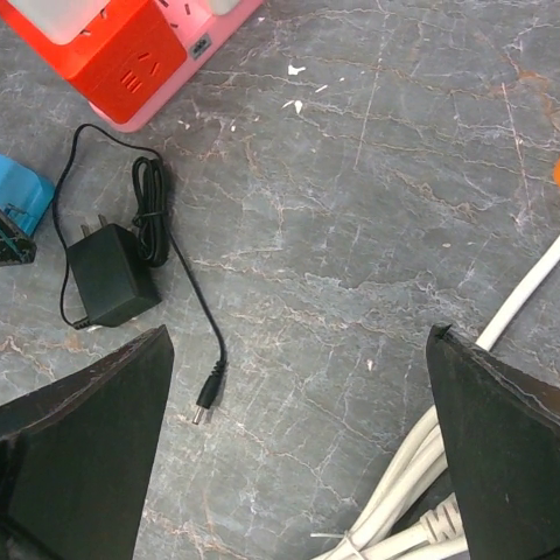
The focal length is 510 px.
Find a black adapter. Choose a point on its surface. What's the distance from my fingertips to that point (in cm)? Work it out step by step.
Where the fingertips would meet: pixel (299, 338), depth ≈ 15.0 cm
Black adapter: pixel (119, 294), depth ≈ 27.6 cm
Ahead = object depth - fingertip depth = 27.6 - 15.0 = 12.6 cm
Right of the fingertips ≈ -10.0 cm
Down from the fingertips ≈ -1.0 cm
Distance = sqrt(ahead^2 + right^2 + down^2) = sqrt(12.6^2 + (-10.0)^2 + (-1.0)^2) = 16.1 cm
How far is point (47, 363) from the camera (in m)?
0.308
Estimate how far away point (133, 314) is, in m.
0.294
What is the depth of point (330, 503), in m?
0.254
